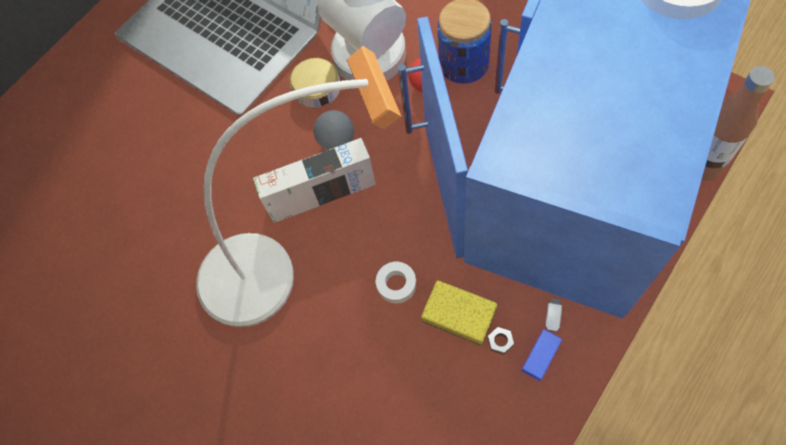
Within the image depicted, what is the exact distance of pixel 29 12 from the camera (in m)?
1.23

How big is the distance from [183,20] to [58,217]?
1.393ft

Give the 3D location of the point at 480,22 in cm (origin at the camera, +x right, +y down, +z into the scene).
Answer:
(13.8, -31.5, 109.0)

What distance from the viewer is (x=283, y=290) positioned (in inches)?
41.09

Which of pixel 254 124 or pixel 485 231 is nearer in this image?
pixel 485 231

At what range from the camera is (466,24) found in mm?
1090

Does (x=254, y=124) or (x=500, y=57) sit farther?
(x=254, y=124)

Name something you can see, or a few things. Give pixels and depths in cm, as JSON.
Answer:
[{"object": "bottle", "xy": [736, 120], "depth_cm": 94.0}, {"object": "jar", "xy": [464, 41], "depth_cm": 108.7}]

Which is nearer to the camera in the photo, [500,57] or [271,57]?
[500,57]

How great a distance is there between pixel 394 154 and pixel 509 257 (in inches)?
11.41

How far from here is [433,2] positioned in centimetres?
127.1

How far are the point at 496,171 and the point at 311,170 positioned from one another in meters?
0.34

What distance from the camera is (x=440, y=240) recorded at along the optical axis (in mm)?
1075

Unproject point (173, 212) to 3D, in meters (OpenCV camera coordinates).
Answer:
(-0.360, -0.016, 1.135)

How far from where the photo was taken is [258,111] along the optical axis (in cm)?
71.5

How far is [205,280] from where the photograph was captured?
3.481ft

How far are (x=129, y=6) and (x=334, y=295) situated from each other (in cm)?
72.5

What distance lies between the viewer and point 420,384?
38.85 inches
